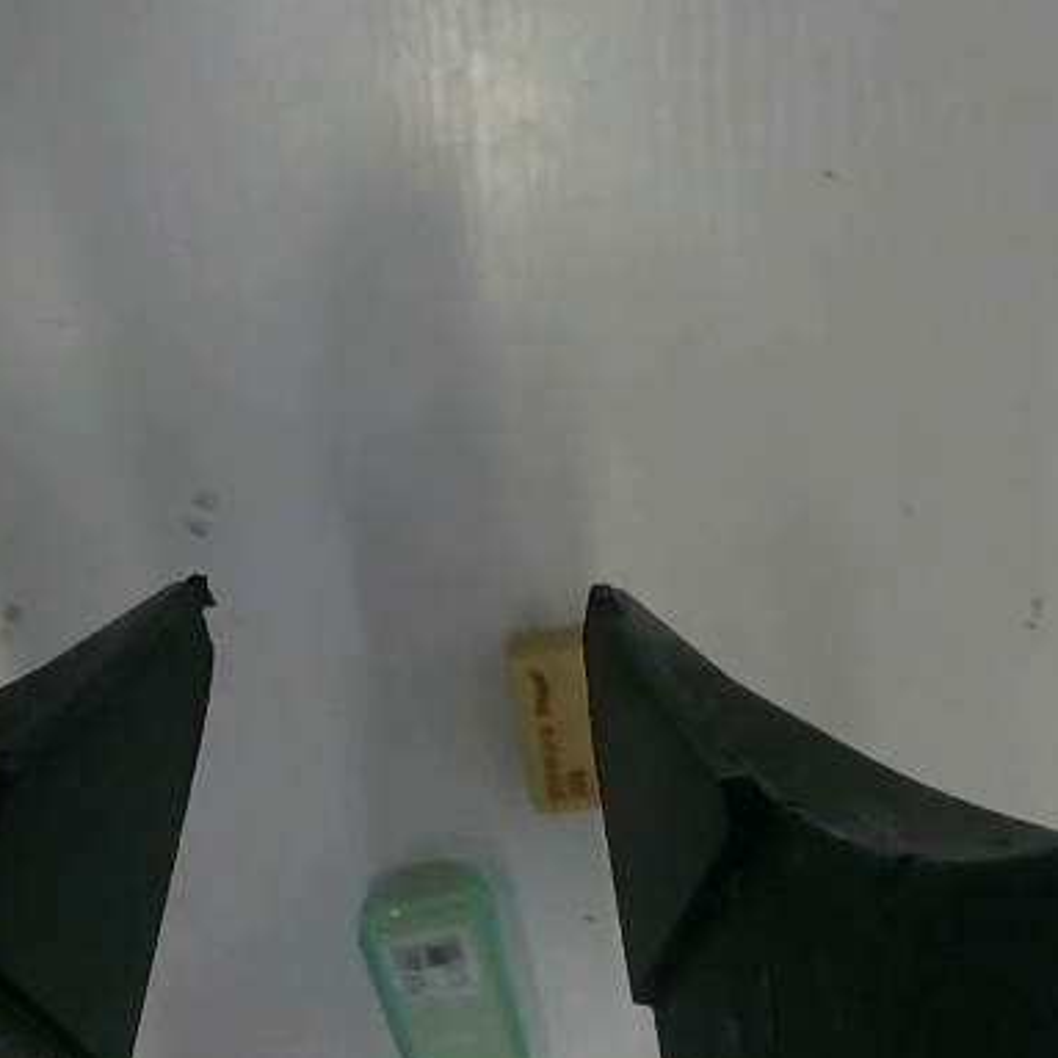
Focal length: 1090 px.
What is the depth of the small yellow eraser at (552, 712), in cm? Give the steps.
Physical span ≈ 3.3 cm
Endpoints: (543, 633), (563, 809)
Span in the image = √((563 - 543)² + (809 - 633)²) = 177 px
Depth = focal length × physical span / span in the image = 1090 × 3.3 / 177 = 20.3 cm
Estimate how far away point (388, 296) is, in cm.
18.9
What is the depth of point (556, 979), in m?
0.223
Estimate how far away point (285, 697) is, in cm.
20.6
